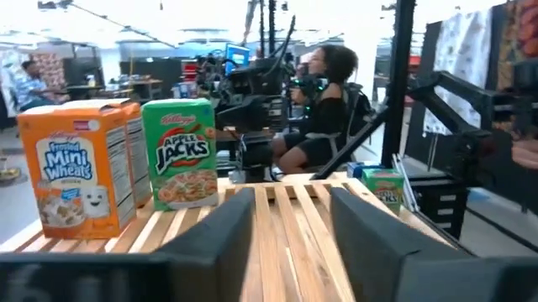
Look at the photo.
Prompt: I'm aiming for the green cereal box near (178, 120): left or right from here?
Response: From what I can see, left.

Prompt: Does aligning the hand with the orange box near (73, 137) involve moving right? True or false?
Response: False.

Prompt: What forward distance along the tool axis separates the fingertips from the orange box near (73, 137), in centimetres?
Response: Estimated 13.1 centimetres.

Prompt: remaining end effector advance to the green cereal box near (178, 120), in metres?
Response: The green cereal box near (178, 120): 0.192 metres.

